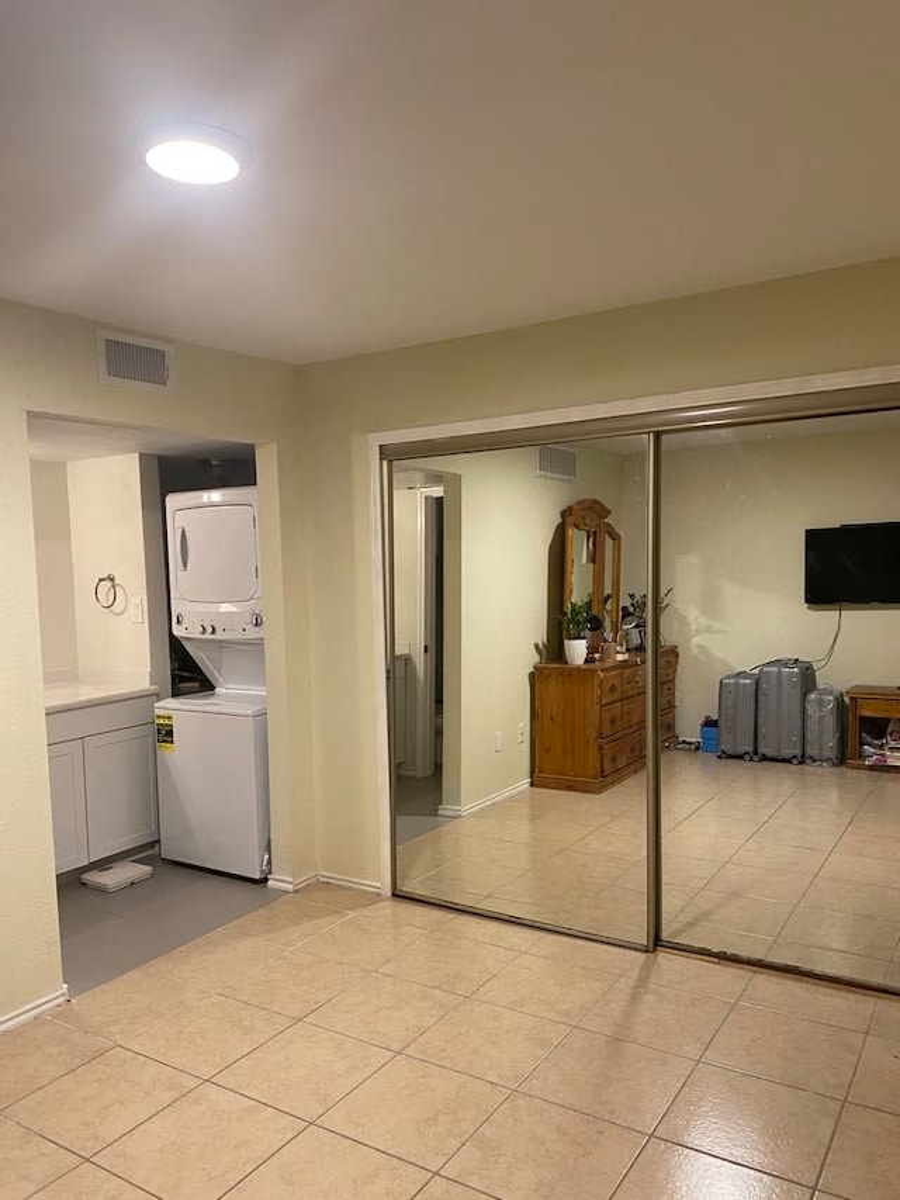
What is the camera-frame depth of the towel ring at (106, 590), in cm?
493.4
